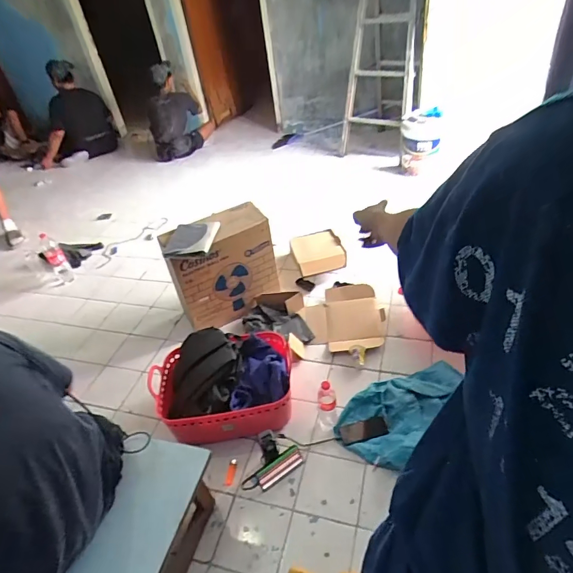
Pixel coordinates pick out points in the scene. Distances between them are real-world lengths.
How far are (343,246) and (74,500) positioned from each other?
5.444ft

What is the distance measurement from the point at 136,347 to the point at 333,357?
2.990 ft

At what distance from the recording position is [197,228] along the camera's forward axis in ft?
5.563

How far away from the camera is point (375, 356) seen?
1.757 meters

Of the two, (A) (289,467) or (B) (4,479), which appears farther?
(A) (289,467)

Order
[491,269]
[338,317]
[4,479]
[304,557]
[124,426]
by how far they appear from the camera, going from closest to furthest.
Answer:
[491,269]
[4,479]
[304,557]
[124,426]
[338,317]

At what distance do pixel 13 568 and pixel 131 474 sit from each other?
0.291 m

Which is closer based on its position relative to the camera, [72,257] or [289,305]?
[289,305]

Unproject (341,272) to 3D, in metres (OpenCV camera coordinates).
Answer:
(0.289, -0.071, 2.139)

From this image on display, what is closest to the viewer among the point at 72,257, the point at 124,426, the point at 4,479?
the point at 4,479

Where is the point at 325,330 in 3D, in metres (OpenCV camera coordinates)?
(0.182, 0.201, 1.886)

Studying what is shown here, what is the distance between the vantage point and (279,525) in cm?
125.9

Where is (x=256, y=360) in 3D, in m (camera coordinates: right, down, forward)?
(-0.116, 0.282, 1.572)

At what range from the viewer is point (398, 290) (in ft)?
6.497

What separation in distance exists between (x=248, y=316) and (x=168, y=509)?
1.032m

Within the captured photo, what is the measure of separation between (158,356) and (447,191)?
1.779 metres

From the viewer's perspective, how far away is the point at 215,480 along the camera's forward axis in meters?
1.381

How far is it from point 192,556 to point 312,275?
1339 mm

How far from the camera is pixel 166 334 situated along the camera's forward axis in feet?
6.504

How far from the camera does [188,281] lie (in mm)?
1762

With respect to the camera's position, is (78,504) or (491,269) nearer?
(491,269)

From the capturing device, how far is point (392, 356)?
1.759 metres

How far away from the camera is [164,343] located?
6.338ft
